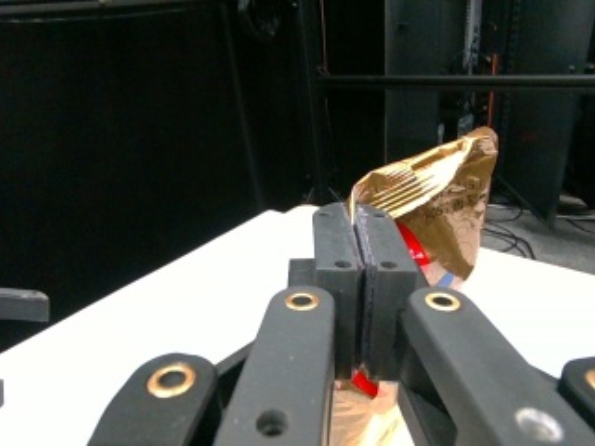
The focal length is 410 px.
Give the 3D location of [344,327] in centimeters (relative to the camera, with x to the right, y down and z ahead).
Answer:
(1.0, 2.1, 8.1)

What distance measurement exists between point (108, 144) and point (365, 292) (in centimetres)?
108.8

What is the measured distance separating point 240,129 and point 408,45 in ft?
2.190

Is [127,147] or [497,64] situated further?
[497,64]

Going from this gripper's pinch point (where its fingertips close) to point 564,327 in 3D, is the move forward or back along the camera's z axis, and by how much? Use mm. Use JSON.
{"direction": "forward", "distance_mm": 249}

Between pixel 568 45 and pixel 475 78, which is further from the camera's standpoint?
pixel 568 45

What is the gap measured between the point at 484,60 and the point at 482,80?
90.7cm

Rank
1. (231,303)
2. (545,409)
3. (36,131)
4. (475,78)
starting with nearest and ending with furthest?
1. (545,409)
2. (231,303)
3. (36,131)
4. (475,78)

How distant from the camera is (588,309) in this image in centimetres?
38.0

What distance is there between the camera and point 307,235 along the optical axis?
1.920ft

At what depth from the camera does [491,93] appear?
5.865ft

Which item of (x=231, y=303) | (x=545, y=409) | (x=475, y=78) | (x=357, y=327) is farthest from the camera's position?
(x=475, y=78)

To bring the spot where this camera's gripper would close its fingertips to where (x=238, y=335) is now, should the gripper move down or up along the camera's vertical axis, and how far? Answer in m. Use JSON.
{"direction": "down", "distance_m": 0.110}

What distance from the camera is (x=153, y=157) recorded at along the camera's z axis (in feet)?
3.706

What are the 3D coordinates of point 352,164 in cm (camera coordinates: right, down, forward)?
(21.9, -23.1, 159.0)

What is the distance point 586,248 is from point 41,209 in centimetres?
183.9

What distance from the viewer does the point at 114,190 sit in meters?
1.066

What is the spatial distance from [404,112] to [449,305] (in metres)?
1.487

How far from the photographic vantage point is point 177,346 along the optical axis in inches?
16.55

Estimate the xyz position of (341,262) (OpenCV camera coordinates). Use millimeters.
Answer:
(9, 8, 82)

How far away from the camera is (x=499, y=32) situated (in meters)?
1.688

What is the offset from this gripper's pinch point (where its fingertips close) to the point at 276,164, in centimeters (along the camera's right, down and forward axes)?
(-9.0, -22.3, 139.1)

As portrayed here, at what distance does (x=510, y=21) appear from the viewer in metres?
1.634

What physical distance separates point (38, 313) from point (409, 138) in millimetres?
1402

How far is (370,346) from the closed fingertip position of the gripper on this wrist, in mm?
36

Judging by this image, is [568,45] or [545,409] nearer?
[545,409]

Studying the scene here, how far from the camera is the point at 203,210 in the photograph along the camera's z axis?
129.8 centimetres
